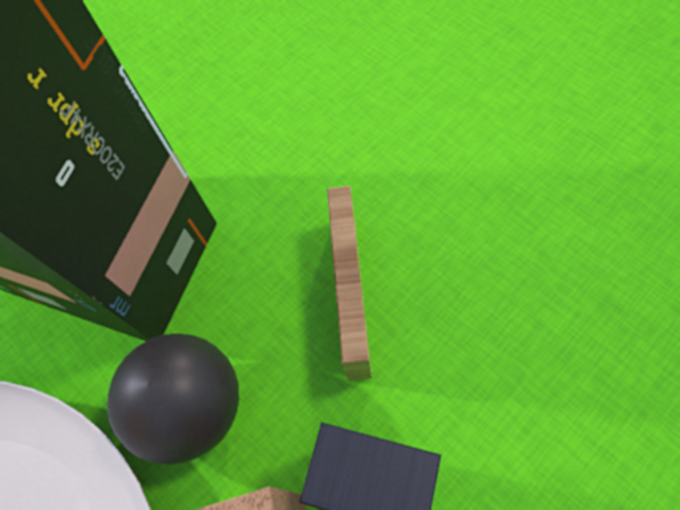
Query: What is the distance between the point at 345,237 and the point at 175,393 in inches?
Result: 4.8 inches.
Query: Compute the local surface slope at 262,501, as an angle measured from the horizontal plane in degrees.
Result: 2°.
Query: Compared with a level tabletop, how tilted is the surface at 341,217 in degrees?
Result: 0°.
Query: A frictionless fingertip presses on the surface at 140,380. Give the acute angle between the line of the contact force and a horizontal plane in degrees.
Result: 79°.
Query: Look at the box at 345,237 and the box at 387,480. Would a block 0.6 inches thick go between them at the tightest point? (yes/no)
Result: Yes.
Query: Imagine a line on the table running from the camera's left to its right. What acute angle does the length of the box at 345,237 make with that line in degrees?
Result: 85°.
